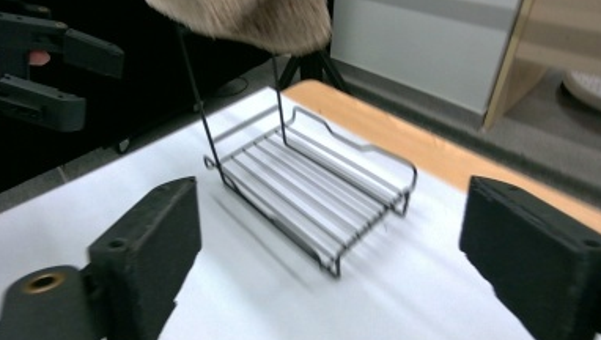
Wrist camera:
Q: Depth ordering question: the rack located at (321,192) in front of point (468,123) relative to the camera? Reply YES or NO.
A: YES
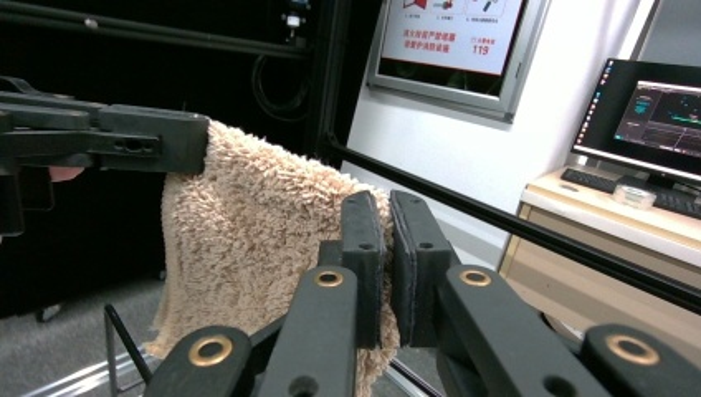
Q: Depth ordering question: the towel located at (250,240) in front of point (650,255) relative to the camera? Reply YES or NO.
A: YES
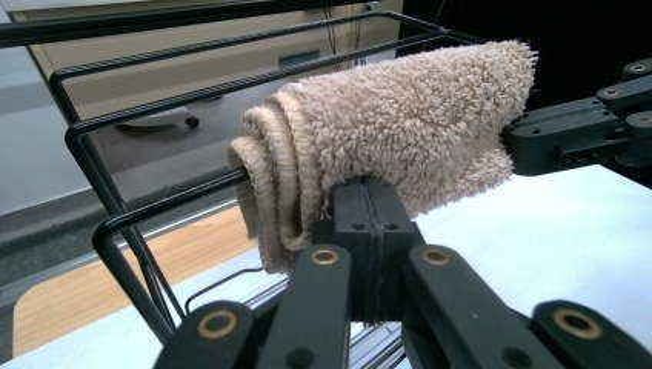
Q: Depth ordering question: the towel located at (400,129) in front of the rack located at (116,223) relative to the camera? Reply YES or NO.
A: NO
